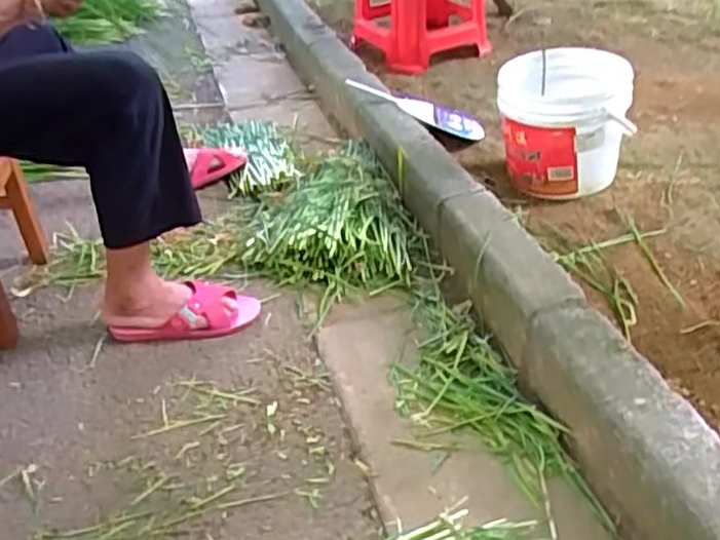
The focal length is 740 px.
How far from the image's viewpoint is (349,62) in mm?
1811

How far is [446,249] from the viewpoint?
1.234m

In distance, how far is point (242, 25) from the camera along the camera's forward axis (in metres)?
2.519

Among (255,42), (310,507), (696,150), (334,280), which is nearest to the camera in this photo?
(310,507)

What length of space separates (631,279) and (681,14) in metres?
1.358

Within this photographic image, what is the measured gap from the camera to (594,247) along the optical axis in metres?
1.201

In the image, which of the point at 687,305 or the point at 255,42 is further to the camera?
the point at 255,42

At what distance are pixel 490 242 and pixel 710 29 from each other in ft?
4.702

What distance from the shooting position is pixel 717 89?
178.6 centimetres

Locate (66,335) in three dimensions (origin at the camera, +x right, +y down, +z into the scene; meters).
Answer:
(-0.462, 0.103, 1.159)

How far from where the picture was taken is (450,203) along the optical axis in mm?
1210

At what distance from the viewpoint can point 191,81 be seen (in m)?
2.154

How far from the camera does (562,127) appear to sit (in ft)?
4.087

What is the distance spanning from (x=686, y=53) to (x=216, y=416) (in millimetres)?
1658

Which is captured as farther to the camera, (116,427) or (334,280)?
(334,280)

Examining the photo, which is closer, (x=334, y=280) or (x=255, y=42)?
(x=334, y=280)

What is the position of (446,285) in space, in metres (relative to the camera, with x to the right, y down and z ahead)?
(0.142, 0.026, 1.208)

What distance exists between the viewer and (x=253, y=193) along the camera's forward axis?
152.2 centimetres

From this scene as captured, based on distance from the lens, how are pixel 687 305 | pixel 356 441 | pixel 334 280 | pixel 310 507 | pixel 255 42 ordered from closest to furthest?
pixel 310 507
pixel 356 441
pixel 687 305
pixel 334 280
pixel 255 42

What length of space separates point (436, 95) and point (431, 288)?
795mm

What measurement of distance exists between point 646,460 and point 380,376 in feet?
1.325

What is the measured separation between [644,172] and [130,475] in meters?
1.055

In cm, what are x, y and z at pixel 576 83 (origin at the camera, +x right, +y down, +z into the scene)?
(38.6, -33.2, 130.9)
